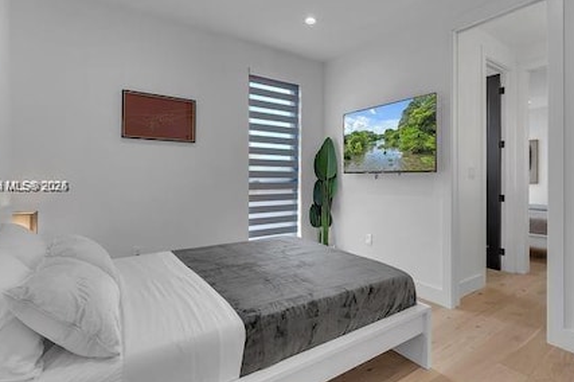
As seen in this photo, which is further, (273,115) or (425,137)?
(273,115)

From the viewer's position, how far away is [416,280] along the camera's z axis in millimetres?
3071

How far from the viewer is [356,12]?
9.52 ft

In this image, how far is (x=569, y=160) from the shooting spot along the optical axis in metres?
1.93

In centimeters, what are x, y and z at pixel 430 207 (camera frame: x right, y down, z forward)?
(143, 16, 291)

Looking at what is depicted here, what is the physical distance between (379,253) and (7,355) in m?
3.08

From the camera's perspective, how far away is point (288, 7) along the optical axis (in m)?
2.88

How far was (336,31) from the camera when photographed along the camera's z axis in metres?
3.31

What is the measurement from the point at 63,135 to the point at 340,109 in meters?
2.85

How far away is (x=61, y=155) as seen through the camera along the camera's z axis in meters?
2.92

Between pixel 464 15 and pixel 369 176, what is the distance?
5.97ft

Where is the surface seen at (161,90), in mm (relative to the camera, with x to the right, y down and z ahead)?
(-1207, -1004, 3281)

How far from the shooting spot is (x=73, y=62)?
2.94m

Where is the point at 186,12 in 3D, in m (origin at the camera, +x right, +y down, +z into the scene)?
(-0.92, -1.70, 3.09)

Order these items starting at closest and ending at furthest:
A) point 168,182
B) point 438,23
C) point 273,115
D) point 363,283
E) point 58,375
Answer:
point 58,375 → point 363,283 → point 438,23 → point 168,182 → point 273,115

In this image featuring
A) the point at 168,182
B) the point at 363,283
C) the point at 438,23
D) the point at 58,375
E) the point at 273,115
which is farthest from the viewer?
the point at 273,115

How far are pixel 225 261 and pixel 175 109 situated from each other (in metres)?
1.81

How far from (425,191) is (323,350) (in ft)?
6.66

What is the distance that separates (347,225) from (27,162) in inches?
124

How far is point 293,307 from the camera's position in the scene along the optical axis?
1.52m

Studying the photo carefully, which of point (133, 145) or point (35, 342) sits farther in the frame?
point (133, 145)

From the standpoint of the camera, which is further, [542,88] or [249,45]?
[542,88]

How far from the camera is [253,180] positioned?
12.7 feet
